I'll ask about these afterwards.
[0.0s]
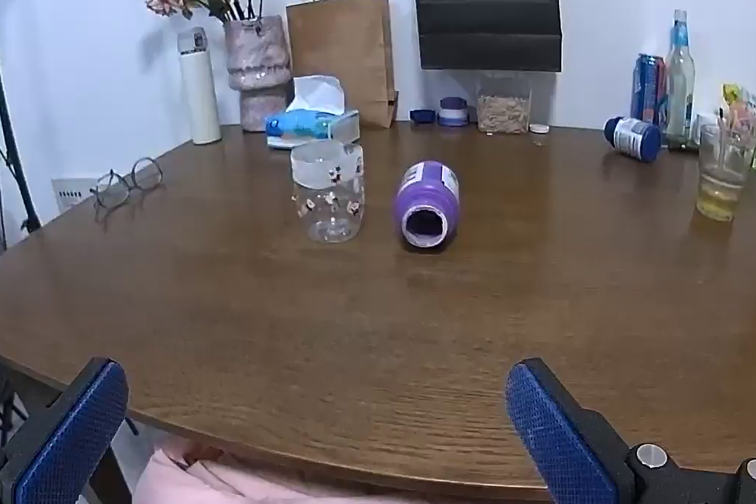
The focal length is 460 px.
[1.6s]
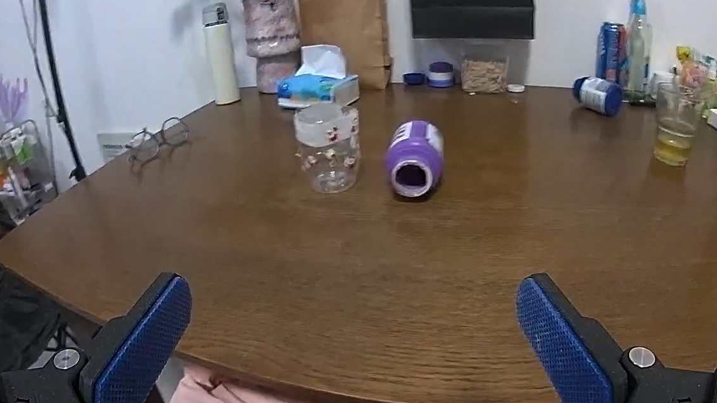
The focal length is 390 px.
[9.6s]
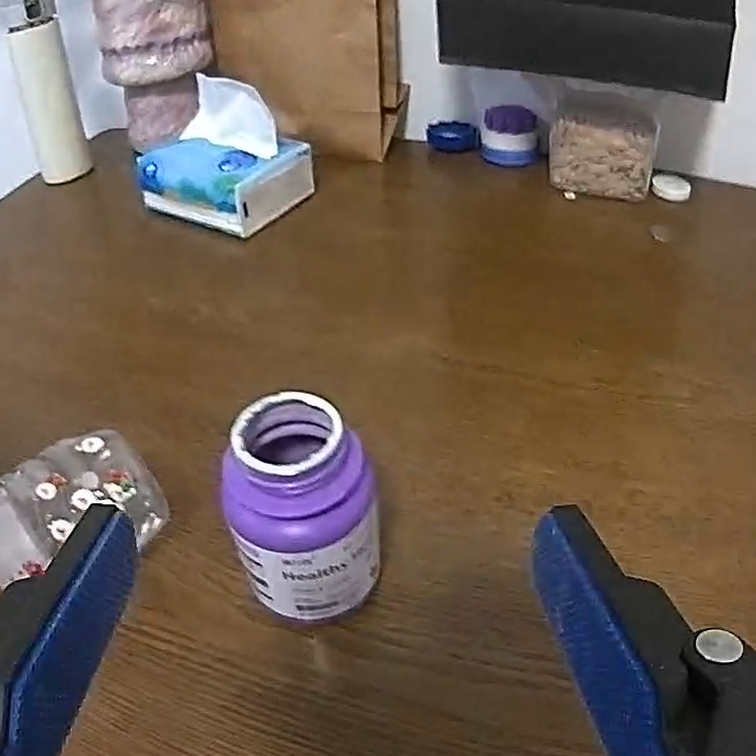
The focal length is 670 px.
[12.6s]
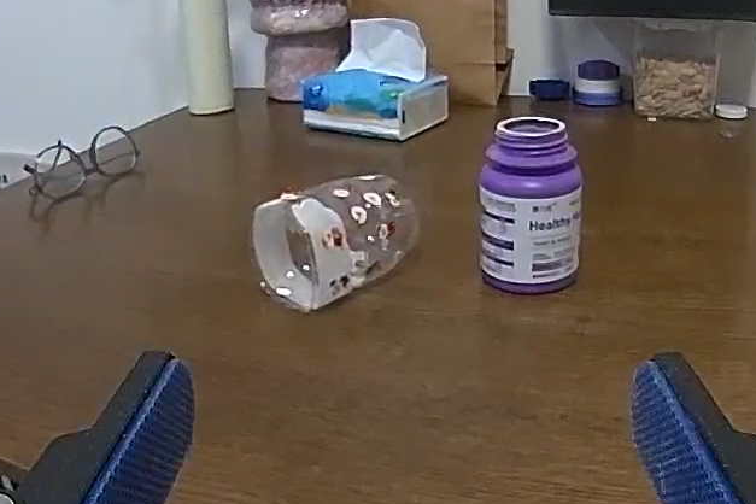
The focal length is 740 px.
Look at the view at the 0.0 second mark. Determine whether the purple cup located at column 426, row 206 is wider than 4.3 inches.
No
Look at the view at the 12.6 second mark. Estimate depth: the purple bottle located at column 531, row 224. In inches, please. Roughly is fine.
The picture puts the purple bottle located at column 531, row 224 at a depth of 17 inches.
